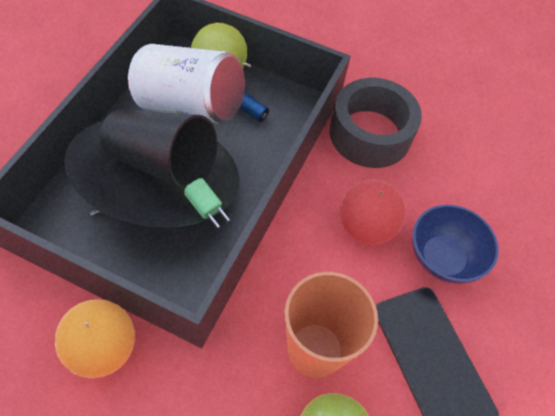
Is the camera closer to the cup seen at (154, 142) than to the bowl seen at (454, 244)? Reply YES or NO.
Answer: YES.
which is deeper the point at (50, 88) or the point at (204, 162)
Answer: point at (50, 88)
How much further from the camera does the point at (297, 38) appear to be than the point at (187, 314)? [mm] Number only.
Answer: 188
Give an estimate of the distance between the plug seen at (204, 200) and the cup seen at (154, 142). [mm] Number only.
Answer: 77
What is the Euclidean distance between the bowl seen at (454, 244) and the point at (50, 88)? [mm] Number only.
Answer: 540
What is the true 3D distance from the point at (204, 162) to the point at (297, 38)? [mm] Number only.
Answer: 206
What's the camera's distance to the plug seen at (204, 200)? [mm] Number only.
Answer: 573
